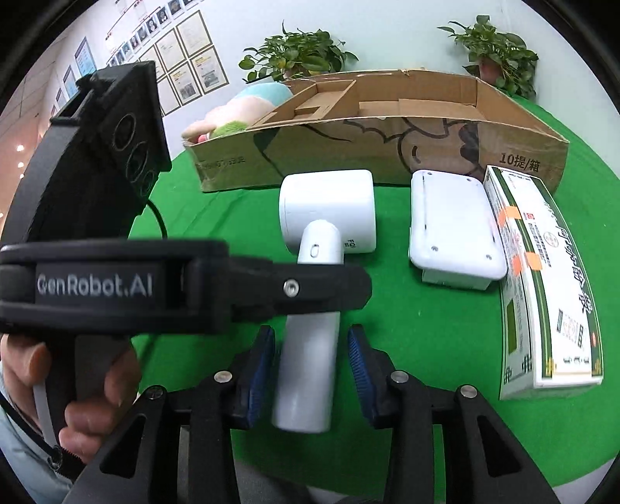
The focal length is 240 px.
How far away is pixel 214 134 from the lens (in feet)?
0.759

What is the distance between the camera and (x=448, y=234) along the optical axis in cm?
13.3

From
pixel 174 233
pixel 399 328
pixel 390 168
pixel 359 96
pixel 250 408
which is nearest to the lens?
pixel 250 408

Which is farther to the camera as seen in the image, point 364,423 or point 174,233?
point 174,233

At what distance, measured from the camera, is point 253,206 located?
0.728ft

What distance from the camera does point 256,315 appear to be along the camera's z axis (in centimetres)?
7.2

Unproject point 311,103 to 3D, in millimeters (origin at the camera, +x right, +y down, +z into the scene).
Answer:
(0, -234, 276)

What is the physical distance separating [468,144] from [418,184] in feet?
0.191

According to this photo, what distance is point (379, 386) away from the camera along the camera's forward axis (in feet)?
0.245

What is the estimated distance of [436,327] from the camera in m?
0.124

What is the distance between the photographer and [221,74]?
1055mm

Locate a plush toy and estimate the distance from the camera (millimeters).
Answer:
(233, 112), 229 millimeters

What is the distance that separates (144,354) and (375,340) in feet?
0.595

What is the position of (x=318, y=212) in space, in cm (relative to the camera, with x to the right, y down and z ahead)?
(0.4, -3.2, 13.2)

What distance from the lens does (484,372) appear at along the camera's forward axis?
9.7 cm

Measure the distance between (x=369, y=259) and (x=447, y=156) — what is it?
0.362 feet

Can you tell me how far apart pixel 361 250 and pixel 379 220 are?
0.160ft

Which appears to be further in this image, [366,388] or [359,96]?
[359,96]

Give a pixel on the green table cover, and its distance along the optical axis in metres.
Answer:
[426,349], 0.117 metres

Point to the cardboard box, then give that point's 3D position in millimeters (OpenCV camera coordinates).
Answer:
(388, 147), at (61, -96, 163)
